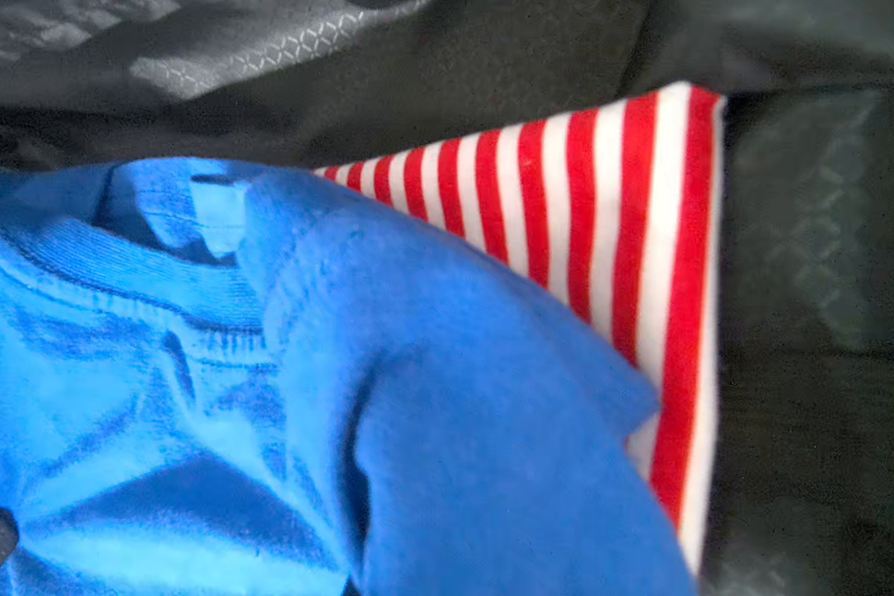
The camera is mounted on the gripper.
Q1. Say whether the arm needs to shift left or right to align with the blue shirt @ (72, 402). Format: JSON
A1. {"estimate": "left"}

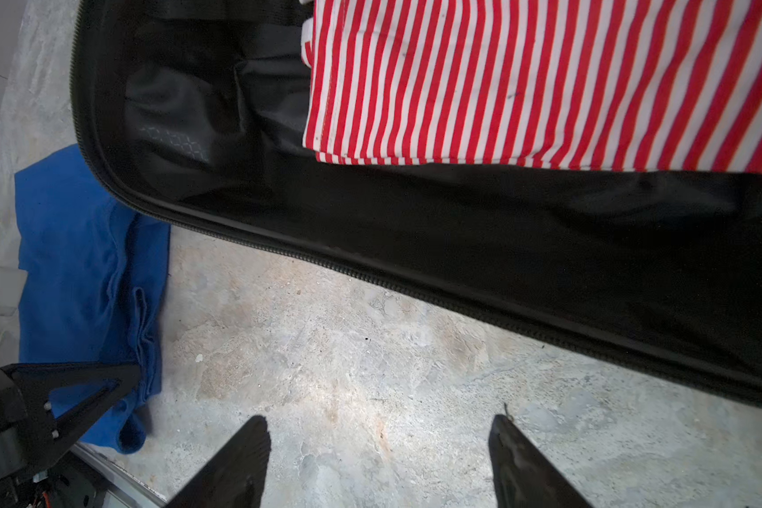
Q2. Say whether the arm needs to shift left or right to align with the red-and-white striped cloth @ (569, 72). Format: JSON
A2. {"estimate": "right"}

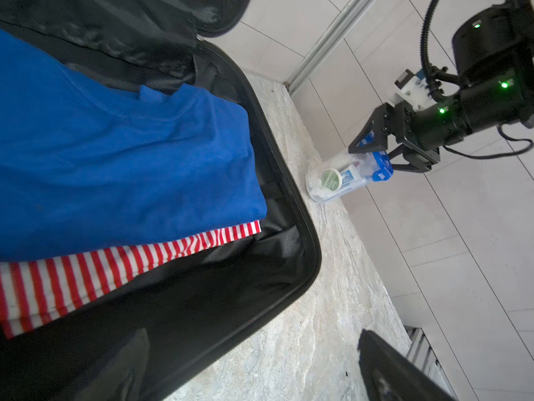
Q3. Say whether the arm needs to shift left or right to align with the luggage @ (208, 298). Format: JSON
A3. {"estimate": "left"}

